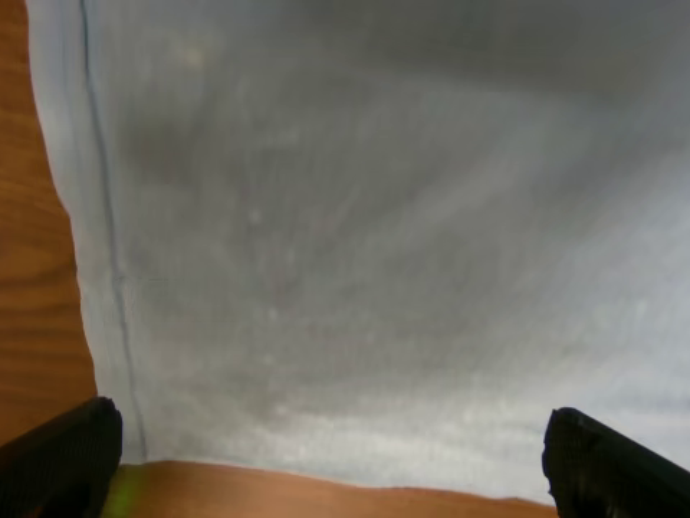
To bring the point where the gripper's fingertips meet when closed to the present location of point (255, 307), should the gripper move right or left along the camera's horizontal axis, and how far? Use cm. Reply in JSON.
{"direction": "left", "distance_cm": 2.5}

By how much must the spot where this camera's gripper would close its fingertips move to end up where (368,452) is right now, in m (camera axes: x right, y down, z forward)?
(0.012, 0.039, 0.080)

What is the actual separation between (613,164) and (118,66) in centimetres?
12.0

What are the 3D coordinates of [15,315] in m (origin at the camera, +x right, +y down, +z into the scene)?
(-0.114, 0.020, 0.157)

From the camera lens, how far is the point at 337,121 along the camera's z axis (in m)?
0.112

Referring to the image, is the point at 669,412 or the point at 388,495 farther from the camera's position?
the point at 388,495

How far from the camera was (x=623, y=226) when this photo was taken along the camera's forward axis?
0.119 metres

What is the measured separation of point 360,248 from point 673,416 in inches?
4.59

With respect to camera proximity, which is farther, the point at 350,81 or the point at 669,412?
the point at 669,412

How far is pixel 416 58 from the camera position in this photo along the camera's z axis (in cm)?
10.4

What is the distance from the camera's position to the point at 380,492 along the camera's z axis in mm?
189

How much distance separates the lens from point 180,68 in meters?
0.109

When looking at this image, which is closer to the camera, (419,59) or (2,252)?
(419,59)

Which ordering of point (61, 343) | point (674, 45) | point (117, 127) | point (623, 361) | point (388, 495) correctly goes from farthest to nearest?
point (388, 495)
point (61, 343)
point (623, 361)
point (117, 127)
point (674, 45)

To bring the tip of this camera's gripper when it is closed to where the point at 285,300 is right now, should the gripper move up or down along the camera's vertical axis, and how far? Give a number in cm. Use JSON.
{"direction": "up", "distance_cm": 2.2}

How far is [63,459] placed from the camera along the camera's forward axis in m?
0.076

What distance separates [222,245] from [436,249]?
60 mm

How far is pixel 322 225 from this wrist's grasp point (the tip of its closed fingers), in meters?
0.054

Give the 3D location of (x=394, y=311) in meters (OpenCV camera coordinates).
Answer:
(0.015, 0.016, 0.140)

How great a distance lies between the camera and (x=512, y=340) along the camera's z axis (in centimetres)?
14.1

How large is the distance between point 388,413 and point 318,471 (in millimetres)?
45

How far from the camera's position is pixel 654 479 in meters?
0.066

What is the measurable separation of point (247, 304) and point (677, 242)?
0.119 metres

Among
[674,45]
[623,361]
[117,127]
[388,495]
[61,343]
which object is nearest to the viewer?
[674,45]

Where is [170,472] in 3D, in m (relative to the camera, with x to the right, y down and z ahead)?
(-0.074, 0.091, 0.196)

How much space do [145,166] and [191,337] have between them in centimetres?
5.9

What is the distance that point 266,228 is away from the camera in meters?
0.129
